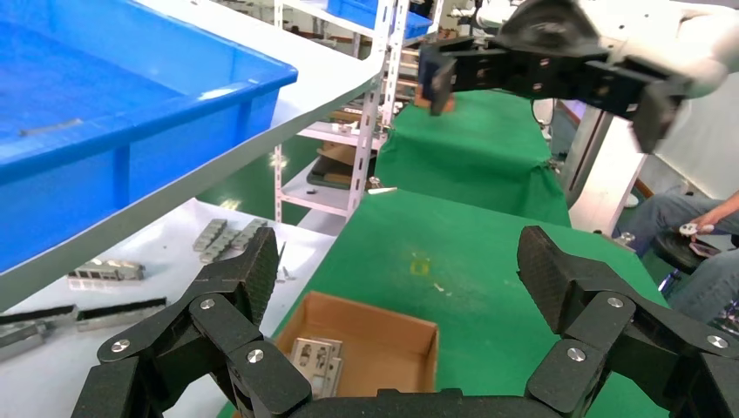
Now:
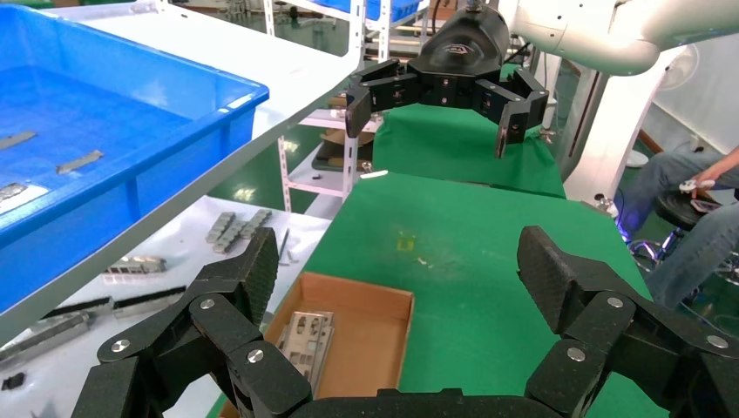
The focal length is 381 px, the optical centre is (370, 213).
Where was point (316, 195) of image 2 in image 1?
[307, 211]
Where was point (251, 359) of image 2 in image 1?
on the gripper
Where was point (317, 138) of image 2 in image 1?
[314, 153]
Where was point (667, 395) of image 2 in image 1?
on the gripper
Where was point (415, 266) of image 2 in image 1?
[431, 293]
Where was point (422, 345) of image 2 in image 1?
[445, 387]
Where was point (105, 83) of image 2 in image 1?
[99, 49]
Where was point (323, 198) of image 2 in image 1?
[314, 214]
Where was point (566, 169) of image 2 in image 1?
[567, 202]
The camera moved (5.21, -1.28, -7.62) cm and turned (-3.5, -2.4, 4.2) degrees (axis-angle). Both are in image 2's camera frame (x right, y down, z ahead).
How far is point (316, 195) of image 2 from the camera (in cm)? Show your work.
In image 1: (307, 211)
Lens distortion: small
Corrected for the turn = (307, 211) rotated by (3.5, 2.4, -4.2) degrees = (322, 192)
Disparity in x = 322 - 316 = 6 px, too small to triangulate
Estimated depth: about 217.5 cm
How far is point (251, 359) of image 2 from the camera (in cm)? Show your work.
In image 1: it moves with the camera, so can't triangulate
Estimated depth: about 8.3 cm
